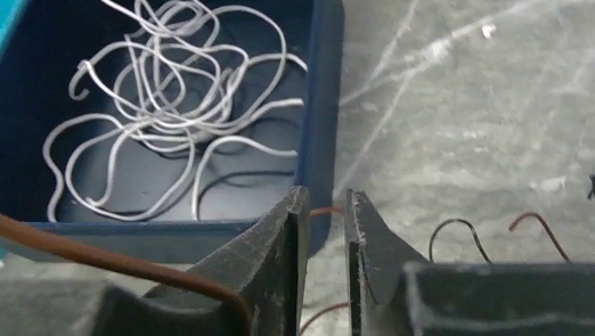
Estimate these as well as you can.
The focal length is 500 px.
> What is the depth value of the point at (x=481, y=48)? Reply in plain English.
The range from the camera to the point at (x=481, y=48) is 0.280 m.
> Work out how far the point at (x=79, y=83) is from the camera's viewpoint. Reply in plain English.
From the lens, the point at (x=79, y=83) is about 0.340 m away.
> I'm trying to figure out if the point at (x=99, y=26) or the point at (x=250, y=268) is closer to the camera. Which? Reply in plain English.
Looking at the point at (x=99, y=26) and the point at (x=250, y=268), what sits nearer the lens is the point at (x=250, y=268).
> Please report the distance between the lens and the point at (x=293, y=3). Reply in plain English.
The point at (x=293, y=3) has a depth from the camera of 0.327 m.
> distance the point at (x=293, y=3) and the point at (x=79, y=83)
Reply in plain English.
The real-world distance between the point at (x=293, y=3) and the point at (x=79, y=83) is approximately 0.152 m.
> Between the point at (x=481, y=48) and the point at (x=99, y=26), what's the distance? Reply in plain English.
The estimated distance from the point at (x=99, y=26) to the point at (x=481, y=48) is 0.256 m.
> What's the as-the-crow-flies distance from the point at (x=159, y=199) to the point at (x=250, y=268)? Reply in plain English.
As the crow flies, the point at (x=159, y=199) to the point at (x=250, y=268) is 0.209 m.
